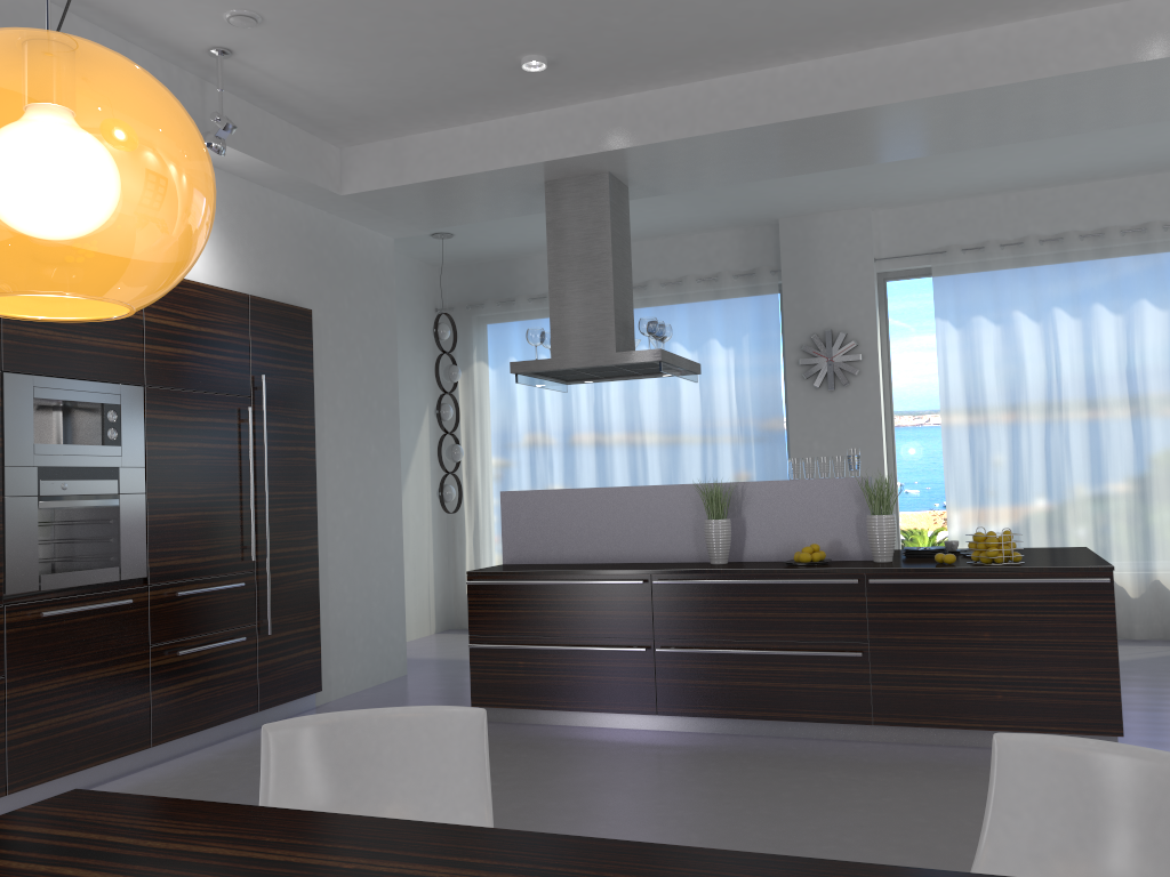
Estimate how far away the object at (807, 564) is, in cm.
532.3
